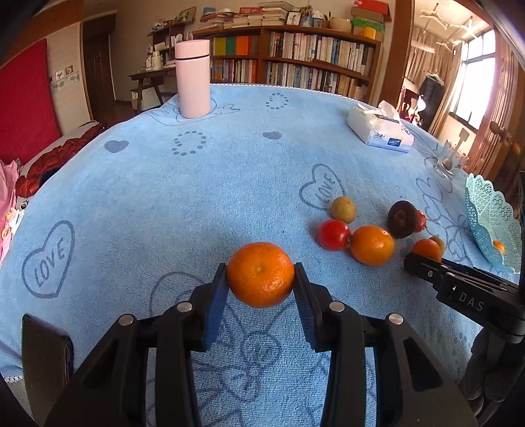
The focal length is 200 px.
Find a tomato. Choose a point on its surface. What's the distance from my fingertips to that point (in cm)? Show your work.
Where the fingertips would meet: at (259, 269), depth ~ 13.1 cm
Tomato: at (334, 232), depth ~ 16.0 cm
Forward = object depth - fingertip depth = 16.0 - 13.1 = 2.9 cm
Right of the fingertips ~ 6.2 cm
Down from the fingertips ~ -2.2 cm
Total distance = sqrt(forward**2 + right**2 + down**2) = sqrt(2.9**2 + 6.2**2 + (-2.2)**2) = 7.2 cm
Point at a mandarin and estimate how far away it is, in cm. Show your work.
Location: (259, 272)
Opposite edges: (226, 274), (294, 274)
Size in the image = 294 - 226 = 68 px
True size ~ 3.6 cm
Distance = focal length * true size / size in the image = 200 * 3.6 / 68 = 10.6 cm
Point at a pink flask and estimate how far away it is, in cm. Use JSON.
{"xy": [192, 54], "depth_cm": 24.8}
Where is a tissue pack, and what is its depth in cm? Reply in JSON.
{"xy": [380, 131], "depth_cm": 29.4}
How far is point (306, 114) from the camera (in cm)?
37.0
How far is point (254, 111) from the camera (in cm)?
36.8
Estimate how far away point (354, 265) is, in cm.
16.1
